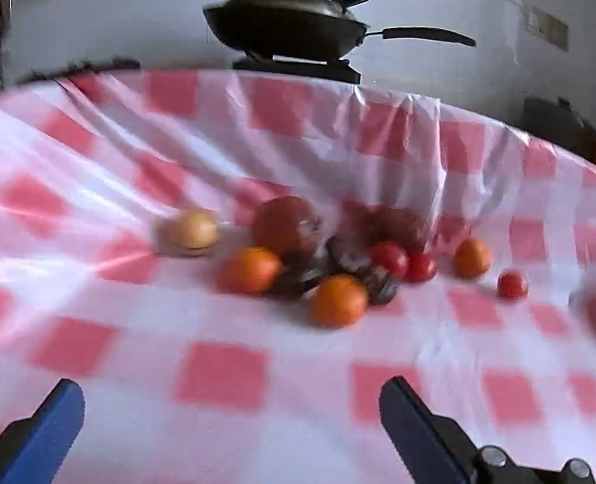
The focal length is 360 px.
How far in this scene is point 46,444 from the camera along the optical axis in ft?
0.208

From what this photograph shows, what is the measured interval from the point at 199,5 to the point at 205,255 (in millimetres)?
763

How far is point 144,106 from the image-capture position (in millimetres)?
316

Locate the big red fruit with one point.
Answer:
(286,225)

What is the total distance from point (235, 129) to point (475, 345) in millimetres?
289

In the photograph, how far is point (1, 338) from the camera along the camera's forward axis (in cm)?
18.5

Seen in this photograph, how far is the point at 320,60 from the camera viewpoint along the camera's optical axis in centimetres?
57.4

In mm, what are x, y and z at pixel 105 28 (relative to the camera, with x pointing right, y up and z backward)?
(-478, 600, -740)

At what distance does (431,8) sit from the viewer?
74.7 cm

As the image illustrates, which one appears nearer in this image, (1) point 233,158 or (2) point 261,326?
(2) point 261,326

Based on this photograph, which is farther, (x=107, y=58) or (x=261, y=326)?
(x=107, y=58)

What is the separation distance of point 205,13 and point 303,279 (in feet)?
1.679

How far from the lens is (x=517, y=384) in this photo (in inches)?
9.08

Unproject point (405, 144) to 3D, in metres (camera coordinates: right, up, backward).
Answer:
(0.105, 0.094, -0.326)

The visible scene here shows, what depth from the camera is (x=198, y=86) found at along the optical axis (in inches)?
12.18

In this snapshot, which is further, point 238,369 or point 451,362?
point 451,362

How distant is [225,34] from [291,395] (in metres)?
0.576

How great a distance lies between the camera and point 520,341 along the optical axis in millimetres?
279
